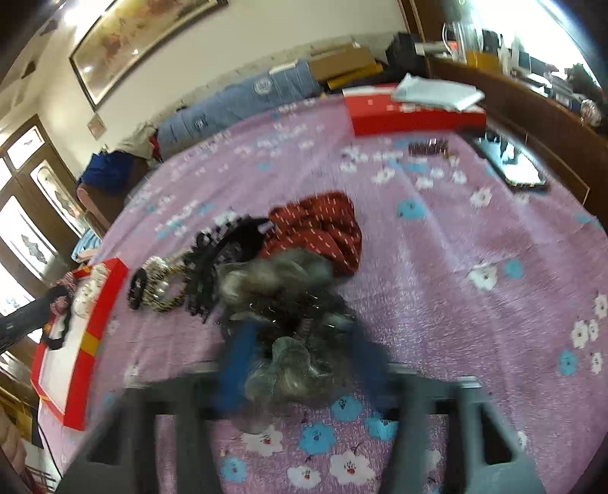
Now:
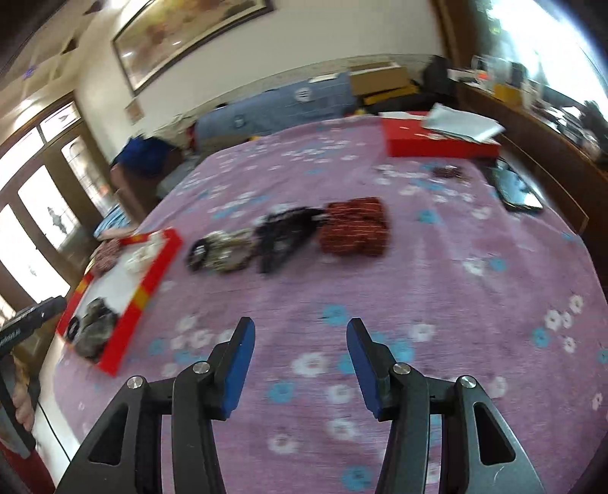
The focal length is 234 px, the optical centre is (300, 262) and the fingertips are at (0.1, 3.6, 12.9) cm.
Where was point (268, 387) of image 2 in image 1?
[219, 462]
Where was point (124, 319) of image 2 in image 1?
[76, 370]
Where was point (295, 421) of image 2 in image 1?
out of view
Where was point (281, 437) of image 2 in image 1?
out of view
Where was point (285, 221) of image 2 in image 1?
[218, 240]
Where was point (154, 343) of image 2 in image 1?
[106, 396]
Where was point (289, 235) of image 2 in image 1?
[227, 259]
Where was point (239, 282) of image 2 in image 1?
[178, 324]
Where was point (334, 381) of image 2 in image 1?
[295, 462]
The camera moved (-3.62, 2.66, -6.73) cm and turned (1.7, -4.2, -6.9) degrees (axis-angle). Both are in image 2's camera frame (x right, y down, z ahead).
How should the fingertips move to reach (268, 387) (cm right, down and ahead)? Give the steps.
Same point in image 1: (219, 462)
Lens distortion: too large to triangulate
Depth by eye: about 17.4 cm
Right of the camera: about -2.6 cm
Down from the camera: about 10.4 cm
Offset = (right, down, depth) - fingertips = (-2.6, 10.4, 17.4) - (0.1, 3.6, 12.9) = (-2.7, 6.8, 4.5) cm
Between the fingers? no
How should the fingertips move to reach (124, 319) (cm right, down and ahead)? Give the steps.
Same point in image 1: (76, 370)
Lens distortion: too large to triangulate
Depth by eye: about 24.4 cm
Right of the camera: about -23.8 cm
Down from the camera: about 7.7 cm
Offset = (right, down, depth) - fingertips = (-23.8, 7.7, 24.4) - (0.1, 3.6, 12.9) = (-23.9, 4.1, 11.5) cm
Between the fingers? no
